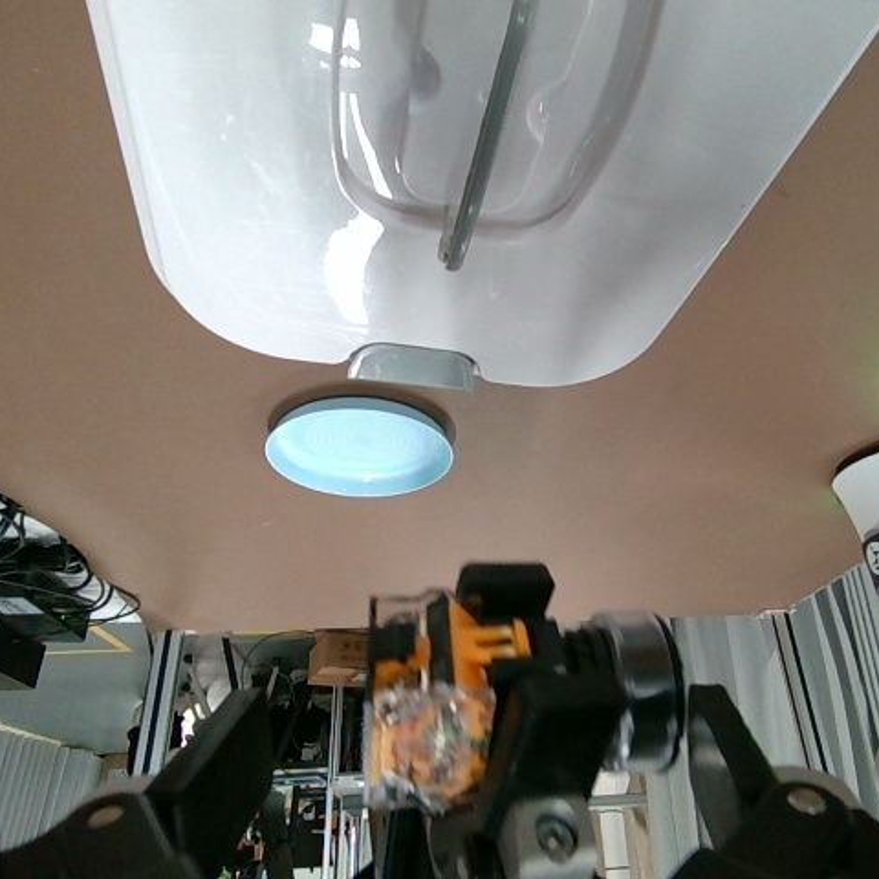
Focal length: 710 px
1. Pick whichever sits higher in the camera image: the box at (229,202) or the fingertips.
the box at (229,202)
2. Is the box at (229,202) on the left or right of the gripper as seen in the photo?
left
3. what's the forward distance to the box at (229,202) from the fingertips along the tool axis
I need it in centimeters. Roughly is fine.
12
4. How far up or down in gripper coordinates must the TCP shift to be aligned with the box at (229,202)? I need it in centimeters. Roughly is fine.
up 14
